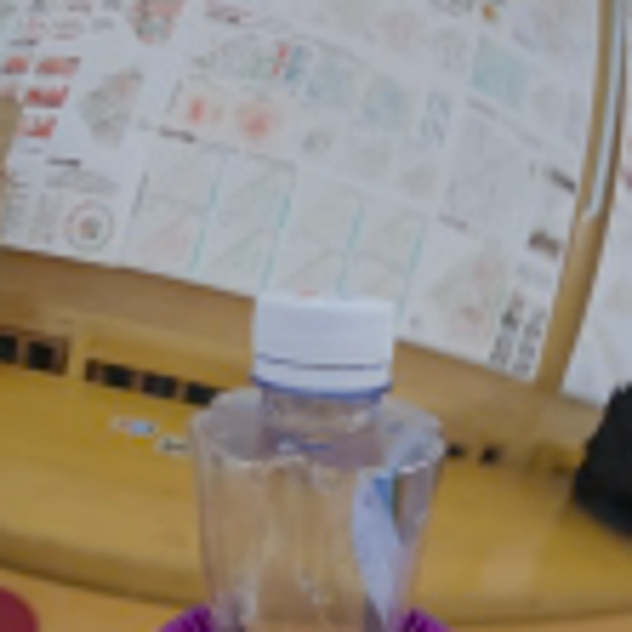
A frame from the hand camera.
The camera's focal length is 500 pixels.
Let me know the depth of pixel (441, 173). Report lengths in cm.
About 88.1 cm.
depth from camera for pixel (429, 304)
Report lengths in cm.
Maybe 90.8 cm.
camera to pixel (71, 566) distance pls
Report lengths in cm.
Around 33.8 cm.
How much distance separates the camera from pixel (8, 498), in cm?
Estimated at 36.2 cm.
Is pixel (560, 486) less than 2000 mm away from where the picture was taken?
yep
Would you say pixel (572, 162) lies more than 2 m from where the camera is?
nope
